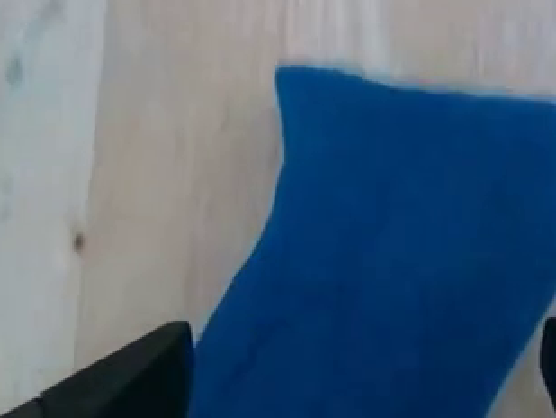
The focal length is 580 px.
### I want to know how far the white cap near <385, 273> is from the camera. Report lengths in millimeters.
I can't see the white cap here.

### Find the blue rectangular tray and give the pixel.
There isn't a blue rectangular tray in this view.

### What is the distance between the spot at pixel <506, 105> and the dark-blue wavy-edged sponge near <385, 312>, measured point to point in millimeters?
As the crow flies, the spot at pixel <506, 105> to the dark-blue wavy-edged sponge near <385, 312> is 56 millimetres.

